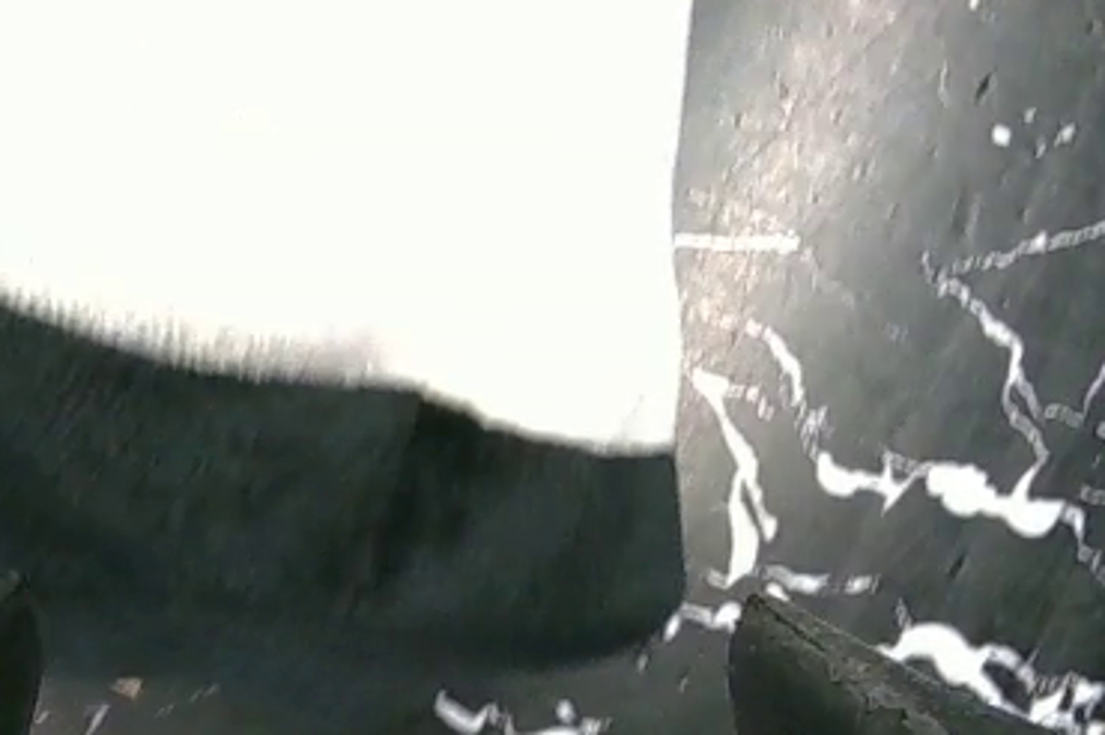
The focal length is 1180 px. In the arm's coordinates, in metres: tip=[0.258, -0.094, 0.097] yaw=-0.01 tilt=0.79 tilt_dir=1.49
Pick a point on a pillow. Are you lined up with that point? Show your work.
Pillow: at (103, 174)
Spot straight below the gripper: (354, 542)
Gap right in the picture ~ -0.047 m
Gap up in the picture ~ 0.069 m
Picture right, in the arm's axes = (cos(yaw), sin(yaw)) = (cos(-0.01), sin(-0.01)) = (1.000, -0.010)
Picture up, in the arm's axes = (-sin(yaw), cos(yaw)) = (0.010, 1.000)
Move = gap right * picture right + gap up * picture up = -0.047 * (1.000, -0.010) + 0.069 * (0.010, 1.000) = (-0.046, 0.069) m
Target = tip + move = (0.258, -0.094) + (-0.046, 0.069) = (0.212, -0.025) m
Length of the move = sqrt((-0.046)**2 + 0.069**2) = 0.083 m
Lined up (within 0.02 m)? 0.083 >= 0.02, so no
